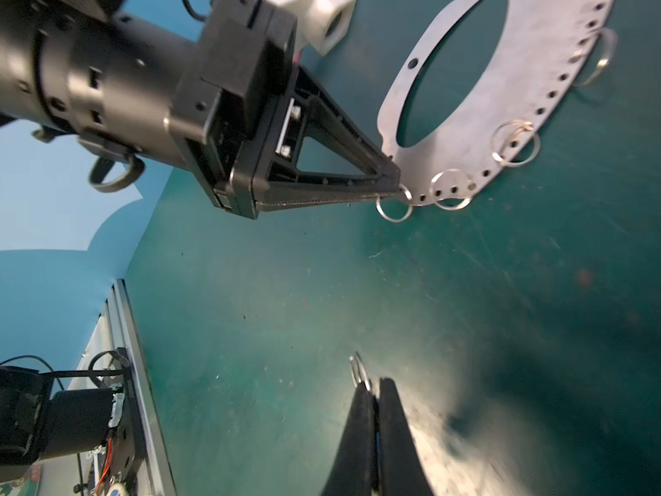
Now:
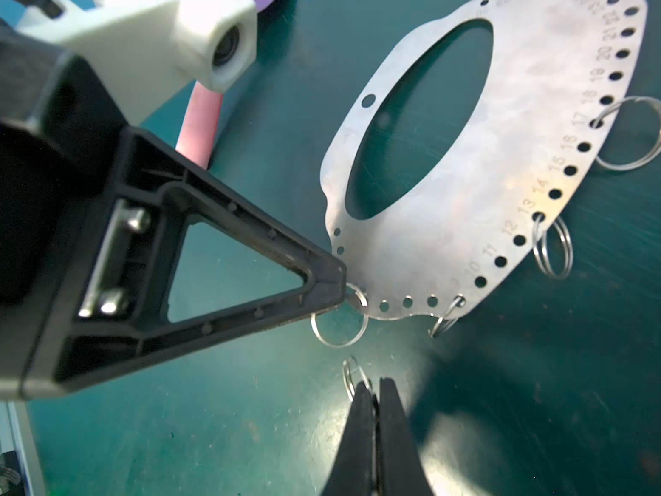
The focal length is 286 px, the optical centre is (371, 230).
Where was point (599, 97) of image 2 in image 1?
[578, 40]
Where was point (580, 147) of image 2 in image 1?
[561, 78]
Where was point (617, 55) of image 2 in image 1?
[594, 8]
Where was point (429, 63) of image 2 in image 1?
[456, 31]
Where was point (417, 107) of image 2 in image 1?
[444, 64]
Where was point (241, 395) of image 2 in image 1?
[297, 282]
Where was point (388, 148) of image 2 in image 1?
[420, 96]
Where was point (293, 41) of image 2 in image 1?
[354, 30]
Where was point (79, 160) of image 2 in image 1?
moved
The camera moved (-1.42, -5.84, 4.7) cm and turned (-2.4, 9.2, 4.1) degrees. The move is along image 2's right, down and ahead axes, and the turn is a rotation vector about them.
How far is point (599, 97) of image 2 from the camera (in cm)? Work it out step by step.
Same point in image 1: (578, 40)
Lens distortion: small, but non-square pixels can throw off triangulation
Depth by eye: about 11.2 cm
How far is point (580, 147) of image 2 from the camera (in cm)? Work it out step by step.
Same point in image 1: (561, 78)
Lens distortion: small, but non-square pixels can throw off triangulation
Depth by eye: about 11.3 cm
